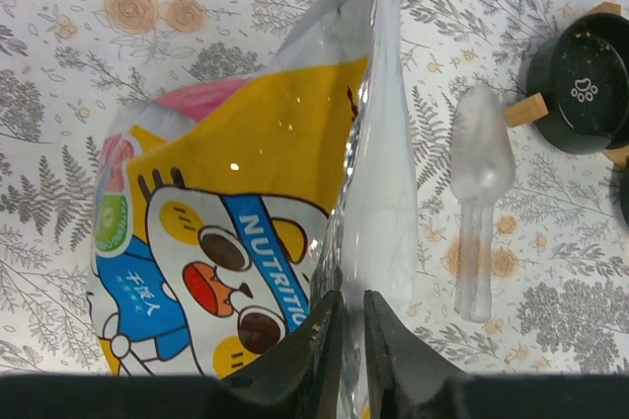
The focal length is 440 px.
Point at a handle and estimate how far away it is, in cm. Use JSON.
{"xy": [472, 303], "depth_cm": 43.6}
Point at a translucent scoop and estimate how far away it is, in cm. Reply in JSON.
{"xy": [481, 151], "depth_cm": 42.1}
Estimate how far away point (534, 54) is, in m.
0.450
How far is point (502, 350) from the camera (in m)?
0.451
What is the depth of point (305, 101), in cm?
15.3
